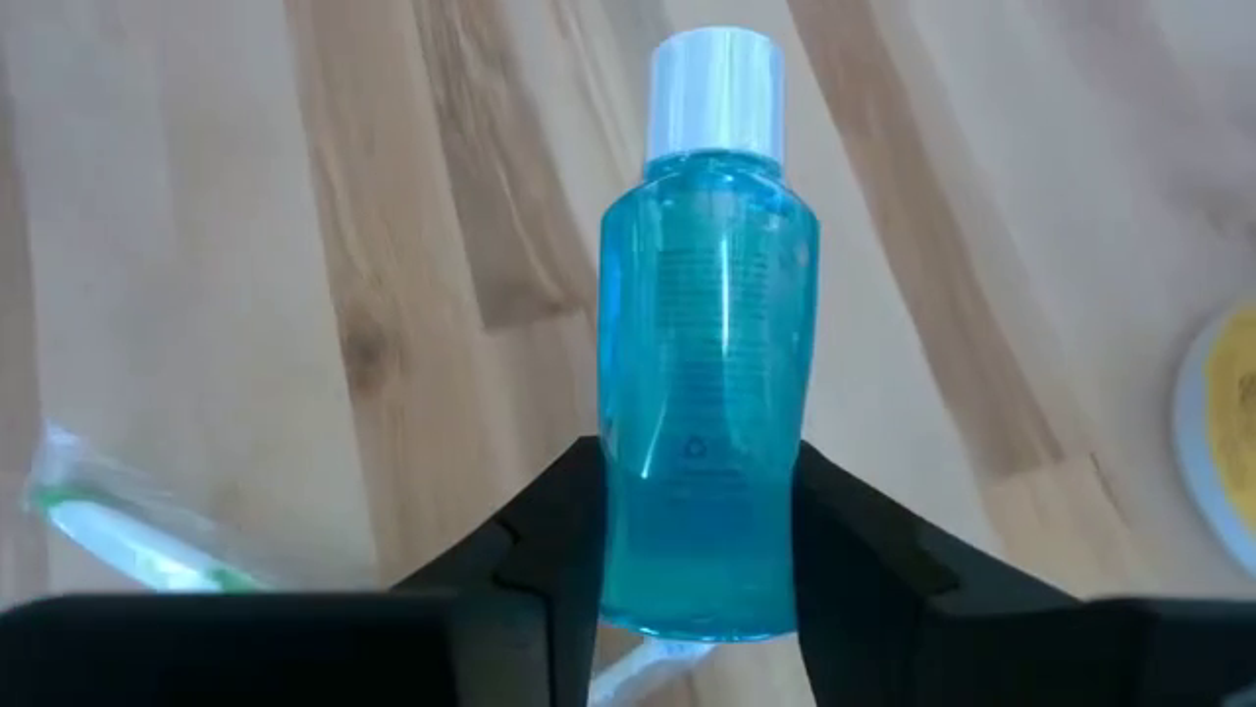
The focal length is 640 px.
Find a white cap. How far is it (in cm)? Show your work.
Pixel: (717, 79)
Endpoints: (651, 93), (782, 95)
Apparent size = √((782 − 651)² + (95 − 93)²) = 131 px
Actual size ≈ 2.2 cm
Distance = focal length × actual size / apparent size = 640 × 2.2 / 131 = 10.7 cm
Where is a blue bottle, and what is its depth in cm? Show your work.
Pixel: (709, 232)
Endpoints: (598, 330), (810, 336)
Apparent size = √((810 − 598)² + (336 − 330)²) = 212 px
Actual size ≈ 3.3 cm
Distance = focal length × actual size / apparent size = 640 × 3.3 / 212 = 10.0 cm
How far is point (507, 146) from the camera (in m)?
0.212
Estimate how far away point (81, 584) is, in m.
0.174
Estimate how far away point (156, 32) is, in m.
0.219
